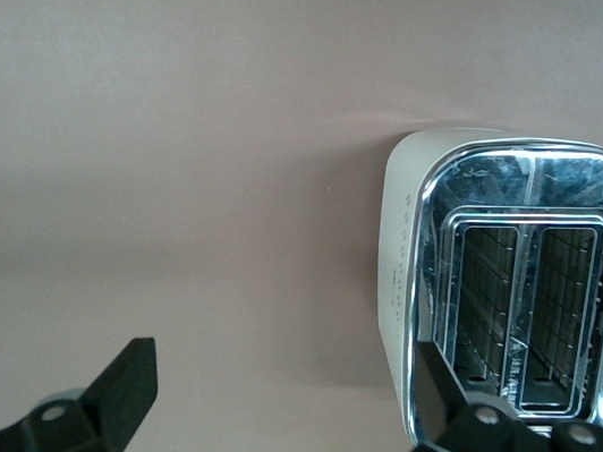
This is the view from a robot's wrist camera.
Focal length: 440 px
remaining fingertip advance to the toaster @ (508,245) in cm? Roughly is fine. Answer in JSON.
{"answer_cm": 14}
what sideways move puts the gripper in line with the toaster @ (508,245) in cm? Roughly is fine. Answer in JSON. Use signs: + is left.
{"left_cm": -14}
